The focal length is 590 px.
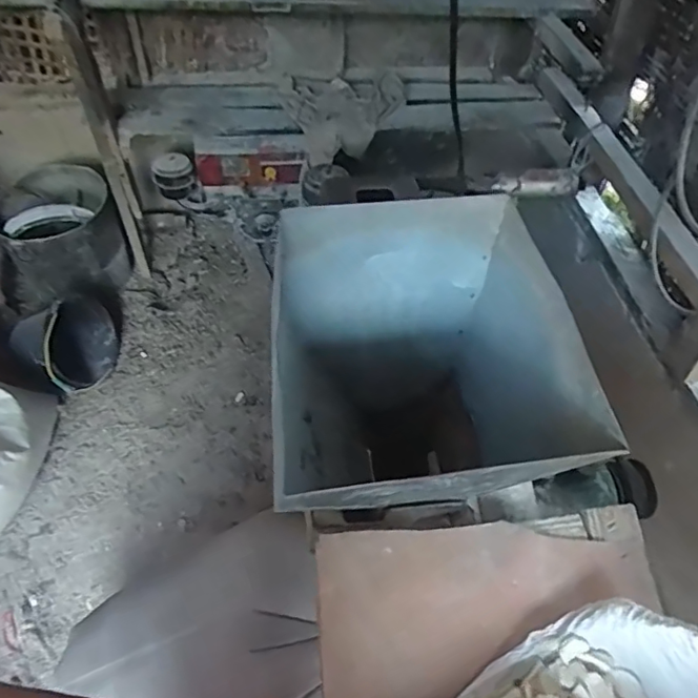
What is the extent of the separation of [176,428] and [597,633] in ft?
4.972

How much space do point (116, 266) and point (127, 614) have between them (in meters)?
1.547

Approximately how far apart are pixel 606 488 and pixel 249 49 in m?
2.095

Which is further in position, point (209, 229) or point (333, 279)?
point (209, 229)

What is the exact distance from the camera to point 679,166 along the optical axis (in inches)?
40.35

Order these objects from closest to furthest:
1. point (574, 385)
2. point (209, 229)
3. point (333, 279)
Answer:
point (574, 385), point (333, 279), point (209, 229)

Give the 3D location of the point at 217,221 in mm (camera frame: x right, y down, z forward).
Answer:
(-510, -494, 2272)

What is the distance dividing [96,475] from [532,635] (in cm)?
150.8

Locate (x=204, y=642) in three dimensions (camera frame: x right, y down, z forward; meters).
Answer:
(-0.225, 0.456, 0.913)

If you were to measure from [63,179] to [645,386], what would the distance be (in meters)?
2.085

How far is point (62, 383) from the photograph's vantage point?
72.14 inches

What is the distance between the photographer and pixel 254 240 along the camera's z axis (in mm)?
2265

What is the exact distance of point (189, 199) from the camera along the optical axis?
218.8cm

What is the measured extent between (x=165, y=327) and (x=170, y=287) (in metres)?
0.229

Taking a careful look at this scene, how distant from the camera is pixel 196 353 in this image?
200.4cm

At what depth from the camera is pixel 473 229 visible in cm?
56.1

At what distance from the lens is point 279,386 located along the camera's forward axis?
19.96 inches

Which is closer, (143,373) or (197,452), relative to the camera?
(197,452)

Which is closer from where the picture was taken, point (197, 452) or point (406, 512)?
point (406, 512)

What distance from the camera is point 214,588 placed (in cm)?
97.9

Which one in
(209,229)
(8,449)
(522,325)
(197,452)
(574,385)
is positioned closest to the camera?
(574,385)

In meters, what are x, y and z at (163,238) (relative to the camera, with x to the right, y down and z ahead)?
(-0.777, -0.464, 2.459)

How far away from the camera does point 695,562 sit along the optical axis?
1159 millimetres
